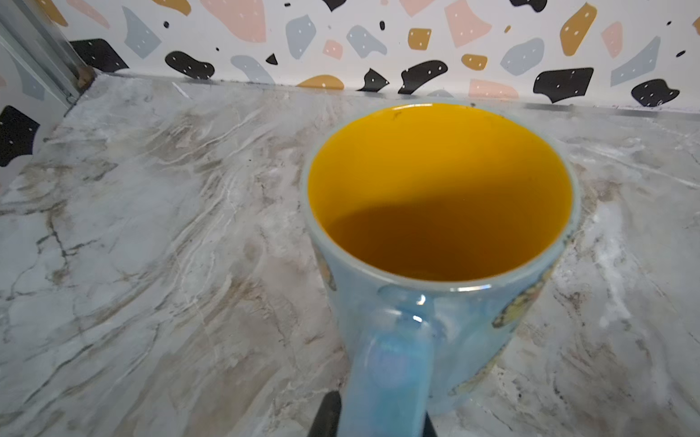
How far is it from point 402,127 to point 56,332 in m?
0.243

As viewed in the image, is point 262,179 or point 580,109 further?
point 580,109

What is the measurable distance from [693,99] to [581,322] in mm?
313

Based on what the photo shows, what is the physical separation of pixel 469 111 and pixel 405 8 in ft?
0.738

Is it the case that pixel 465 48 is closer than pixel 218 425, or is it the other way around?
pixel 218 425

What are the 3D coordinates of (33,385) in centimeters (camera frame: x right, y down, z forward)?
(-18.3, 9.1, 18.7)

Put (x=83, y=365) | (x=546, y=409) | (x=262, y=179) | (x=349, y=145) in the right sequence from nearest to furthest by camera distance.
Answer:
1. (x=349, y=145)
2. (x=546, y=409)
3. (x=83, y=365)
4. (x=262, y=179)

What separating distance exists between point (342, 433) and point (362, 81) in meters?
0.338

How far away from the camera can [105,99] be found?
328 mm

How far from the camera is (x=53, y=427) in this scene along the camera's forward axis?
17.4 cm

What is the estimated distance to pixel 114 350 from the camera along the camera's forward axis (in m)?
0.195

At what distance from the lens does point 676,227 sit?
0.217 m

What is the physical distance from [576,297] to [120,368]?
295mm

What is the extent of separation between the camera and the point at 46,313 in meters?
0.211

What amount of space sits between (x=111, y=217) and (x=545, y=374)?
32.3 centimetres

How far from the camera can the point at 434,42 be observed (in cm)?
30.3

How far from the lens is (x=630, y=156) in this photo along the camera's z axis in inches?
10.16

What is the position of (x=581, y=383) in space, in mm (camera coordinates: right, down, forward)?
(140, 93, 164)

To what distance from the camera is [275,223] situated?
239 mm

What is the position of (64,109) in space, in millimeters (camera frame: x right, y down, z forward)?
(-303, -108, 364)

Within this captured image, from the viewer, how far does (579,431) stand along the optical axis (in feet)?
0.497

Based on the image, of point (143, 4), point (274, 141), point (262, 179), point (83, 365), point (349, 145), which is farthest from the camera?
point (143, 4)

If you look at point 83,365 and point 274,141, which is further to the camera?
point 274,141
